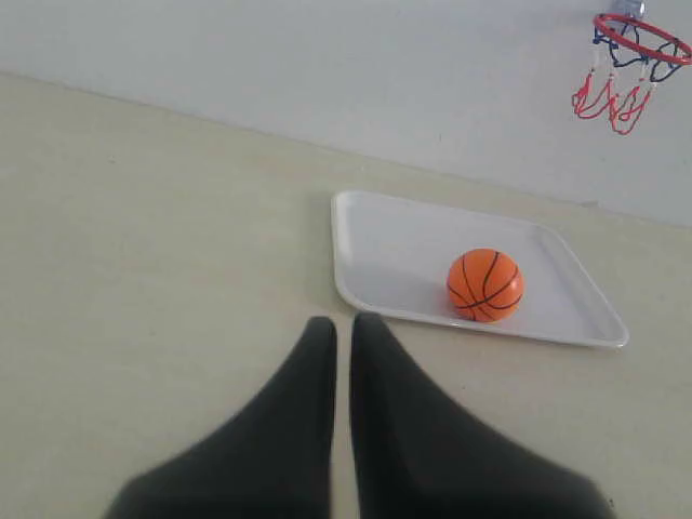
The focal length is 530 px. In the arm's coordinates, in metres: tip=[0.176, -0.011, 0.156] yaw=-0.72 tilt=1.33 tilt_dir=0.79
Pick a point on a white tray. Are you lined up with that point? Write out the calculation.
White tray: pixel (395, 243)
Going straight down, the gripper lands: below the image
Error right in the image ~ 0.096 m
Error up in the image ~ 0.338 m
Image right, in the arm's axes = (cos(yaw), sin(yaw)) = (cos(-0.72), sin(-0.72)) = (0.752, -0.659)
Image up, in the arm's axes = (-sin(yaw), cos(yaw)) = (0.659, 0.752)
Move = error right * image right + error up * image up = 0.096 * (0.752, -0.659) + 0.338 * (0.659, 0.752) = (0.295, 0.191) m
Target = tip + move = (0.176, -0.011) + (0.295, 0.191) = (0.471, 0.180) m
Distance to move = sqrt(0.295**2 + 0.191**2) = 0.351 m
Lined up (within 0.02 m)? 0.351 >= 0.02, so no
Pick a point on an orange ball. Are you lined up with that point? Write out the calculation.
Orange ball: pixel (486, 283)
Going straight down, the gripper lands: below the image
Error right in the image ~ 0.145 m
Error up in the image ~ 0.236 m
Image right, in the arm's axes = (cos(yaw), sin(yaw)) = (cos(-0.72), sin(-0.72)) = (0.752, -0.659)
Image up, in the arm's axes = (-sin(yaw), cos(yaw)) = (0.659, 0.752)
Move = error right * image right + error up * image up = 0.145 * (0.752, -0.659) + 0.236 * (0.659, 0.752) = (0.265, 0.082) m
Target = tip + move = (0.176, -0.011) + (0.265, 0.082) = (0.441, 0.071) m
Distance to move = sqrt(0.265**2 + 0.082**2) = 0.277 m
Lined up (within 0.02 m)? 0.277 >= 0.02, so no
